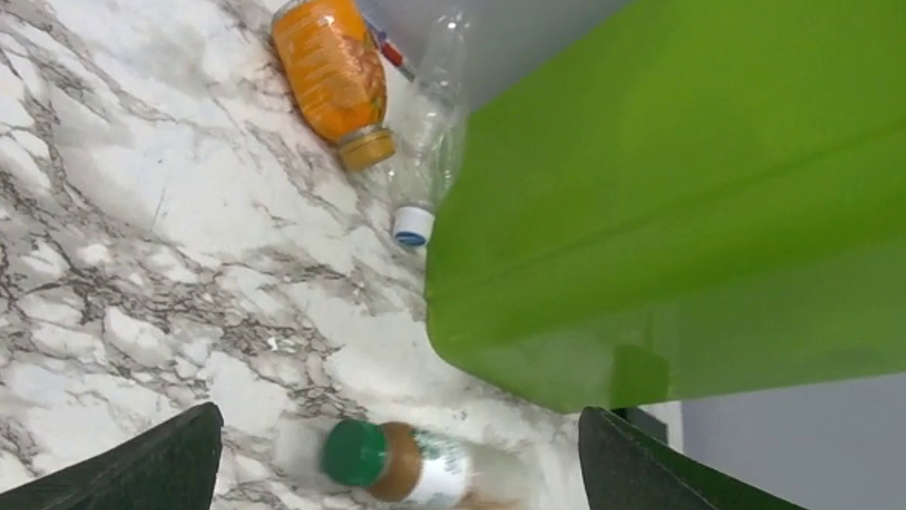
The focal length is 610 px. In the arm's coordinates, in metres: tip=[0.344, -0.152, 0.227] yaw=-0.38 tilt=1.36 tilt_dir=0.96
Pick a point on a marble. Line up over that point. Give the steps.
Marble: at (152, 248)
Going straight down, the gripper lands at: (79, 500)
Error right in the image ≈ 0.009 m
Error up in the image ≈ 0.139 m
Image right, in the arm's axes = (cos(yaw), sin(yaw)) = (cos(-0.38), sin(-0.38)) = (0.929, -0.371)
Image up, in the arm's axes = (-sin(yaw), cos(yaw)) = (0.371, 0.929)
Move = error right × image right + error up × image up = 0.009 × (0.929, -0.371) + 0.139 × (0.371, 0.929) = (0.060, 0.126) m
New position = tip + move = (0.344, -0.152) + (0.060, 0.126) = (0.404, -0.026) m
Length of the move = √(0.060² + 0.126²) = 0.140 m
Already lined up (within 0.02 m)? 0.140 ≥ 0.02, so no
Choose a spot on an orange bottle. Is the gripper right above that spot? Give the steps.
Orange bottle: at (323, 42)
Going straight down, the gripper lands at: (79, 500)
Error right in the image ≈ 0.071 m
Error up in the image ≈ 0.301 m
Image right, in the arm's axes = (cos(yaw), sin(yaw)) = (cos(-0.38), sin(-0.38)) = (0.929, -0.371)
Image up, in the arm's axes = (-sin(yaw), cos(yaw)) = (0.371, 0.929)
Move = error right × image right + error up × image up = 0.071 × (0.929, -0.371) + 0.301 × (0.371, 0.929) = (0.178, 0.253) m
New position = tip + move = (0.344, -0.152) + (0.178, 0.253) = (0.522, 0.101) m
Length of the move = √(0.178² + 0.253²) = 0.309 m
Lined up (within 0.02 m)? 0.309 ≥ 0.02, so no
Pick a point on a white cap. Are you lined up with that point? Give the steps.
White cap: at (412, 221)
Going straight down, the gripper lands at: (79, 500)
Error right in the image ≈ 0.187 m
Error up in the image ≈ 0.228 m
Image right, in the arm's axes = (cos(yaw), sin(yaw)) = (cos(-0.38), sin(-0.38)) = (0.929, -0.371)
Image up, in the arm's axes = (-sin(yaw), cos(yaw)) = (0.371, 0.929)
Move = error right × image right + error up × image up = 0.187 × (0.929, -0.371) + 0.228 × (0.371, 0.929) = (0.258, 0.142) m
New position = tip + move = (0.344, -0.152) + (0.258, 0.142) = (0.602, -0.010) m
Length of the move = √(0.258² + 0.142²) = 0.294 m
Lined up (within 0.02 m)? 0.294 ≥ 0.02, so no
